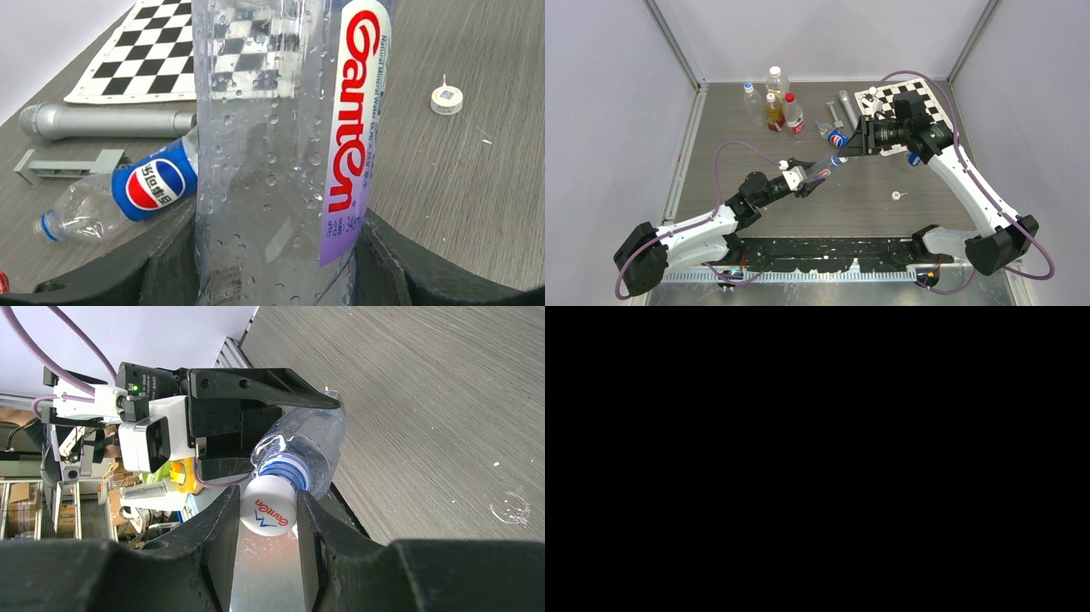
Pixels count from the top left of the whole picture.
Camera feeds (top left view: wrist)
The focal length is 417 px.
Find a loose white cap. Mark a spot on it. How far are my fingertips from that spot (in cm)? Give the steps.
Where the fingertips would meet: at (272, 211), depth ≈ 14.9 cm
Loose white cap: at (447, 100), depth ≈ 40.7 cm
Ahead = object depth - fingertip depth = 40.7 - 14.9 = 25.8 cm
Right of the fingertips ≈ 16.7 cm
Down from the fingertips ≈ -7.7 cm
Distance = √(ahead² + right² + down²) = √(25.8² + 16.7² + (-7.7)²) = 31.7 cm
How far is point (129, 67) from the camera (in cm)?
59.8
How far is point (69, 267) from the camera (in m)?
0.397
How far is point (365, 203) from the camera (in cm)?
11.0
